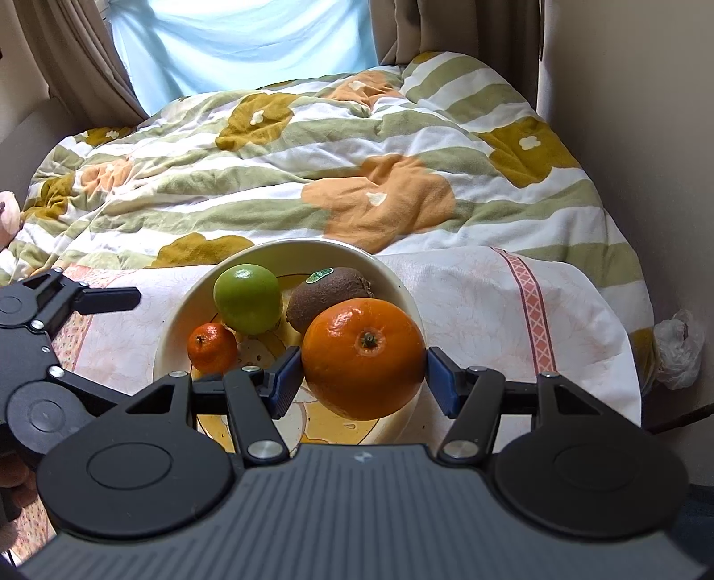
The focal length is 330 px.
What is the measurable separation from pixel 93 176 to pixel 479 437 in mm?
1268

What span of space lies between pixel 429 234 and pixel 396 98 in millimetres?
526

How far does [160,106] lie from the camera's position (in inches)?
49.99

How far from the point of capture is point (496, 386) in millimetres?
84

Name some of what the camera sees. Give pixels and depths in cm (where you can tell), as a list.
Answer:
- white bag [679,347]
- apple [247,305]: 22.8 cm

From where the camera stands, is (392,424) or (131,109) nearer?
(392,424)

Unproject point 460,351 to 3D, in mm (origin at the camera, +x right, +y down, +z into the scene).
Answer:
(73, 56, 232)

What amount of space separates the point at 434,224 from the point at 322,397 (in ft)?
1.567

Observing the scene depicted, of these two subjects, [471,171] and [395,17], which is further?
[395,17]

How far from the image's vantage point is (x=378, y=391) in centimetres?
11.9

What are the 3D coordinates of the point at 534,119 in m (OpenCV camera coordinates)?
(0.430, -0.384, 0.679)

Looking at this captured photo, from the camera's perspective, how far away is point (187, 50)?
107.4cm

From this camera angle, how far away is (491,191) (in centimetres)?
57.5

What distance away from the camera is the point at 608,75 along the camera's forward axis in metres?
0.577

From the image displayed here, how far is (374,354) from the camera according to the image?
0.121 metres

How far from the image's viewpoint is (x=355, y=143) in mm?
682

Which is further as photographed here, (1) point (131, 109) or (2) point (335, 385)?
(1) point (131, 109)

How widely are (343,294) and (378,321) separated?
9.4 cm
